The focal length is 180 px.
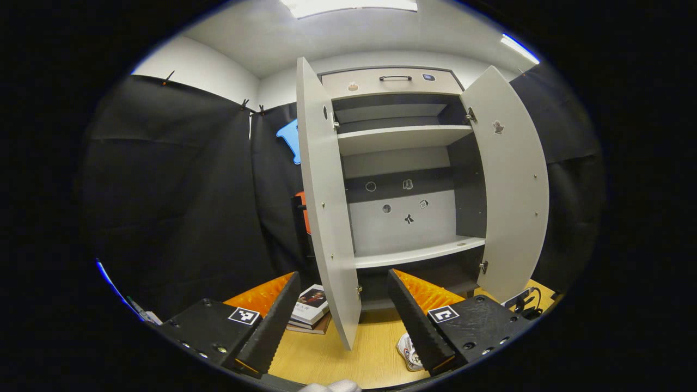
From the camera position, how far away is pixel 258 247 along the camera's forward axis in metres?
0.890

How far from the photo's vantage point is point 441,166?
0.696m

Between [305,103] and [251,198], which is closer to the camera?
[305,103]

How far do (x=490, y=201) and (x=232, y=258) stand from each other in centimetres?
114.5

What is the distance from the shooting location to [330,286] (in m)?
0.241

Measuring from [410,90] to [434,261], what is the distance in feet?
2.732

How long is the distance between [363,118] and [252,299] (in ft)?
2.583

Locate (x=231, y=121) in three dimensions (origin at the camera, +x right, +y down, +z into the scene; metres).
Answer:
(-0.727, -0.542, 0.820)

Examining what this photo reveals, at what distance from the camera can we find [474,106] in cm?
38.9

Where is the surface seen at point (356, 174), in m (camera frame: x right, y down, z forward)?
(0.041, -0.108, 0.715)

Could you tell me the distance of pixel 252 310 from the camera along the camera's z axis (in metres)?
0.076

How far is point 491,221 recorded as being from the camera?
42.0 cm

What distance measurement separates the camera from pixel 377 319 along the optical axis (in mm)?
515

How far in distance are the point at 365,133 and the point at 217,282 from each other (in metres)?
0.955

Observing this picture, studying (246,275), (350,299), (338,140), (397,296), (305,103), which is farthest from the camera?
(246,275)

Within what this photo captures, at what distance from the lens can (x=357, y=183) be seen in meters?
0.714

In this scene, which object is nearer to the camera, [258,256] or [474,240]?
[474,240]

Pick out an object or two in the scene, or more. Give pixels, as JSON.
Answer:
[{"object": "cabinet", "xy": [405, 253]}]
